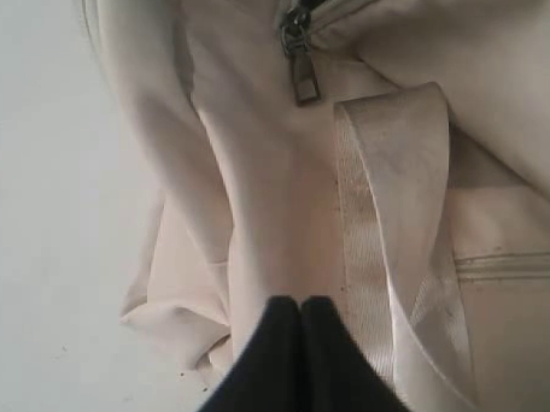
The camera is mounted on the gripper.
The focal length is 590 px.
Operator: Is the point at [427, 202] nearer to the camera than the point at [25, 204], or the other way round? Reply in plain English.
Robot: Of the point at [427, 202] and the point at [25, 204], the one nearer the lens is the point at [427, 202].
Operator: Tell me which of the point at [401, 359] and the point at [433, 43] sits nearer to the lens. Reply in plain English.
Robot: Between the point at [401, 359] and the point at [433, 43], the lens is nearest to the point at [401, 359].
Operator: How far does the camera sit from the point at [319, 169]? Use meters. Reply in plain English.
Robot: The estimated depth of the point at [319, 169] from the camera is 0.226 m.
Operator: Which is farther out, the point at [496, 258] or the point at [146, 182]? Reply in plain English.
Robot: When the point at [496, 258] and the point at [146, 182] are compared by camera distance, the farther is the point at [146, 182].
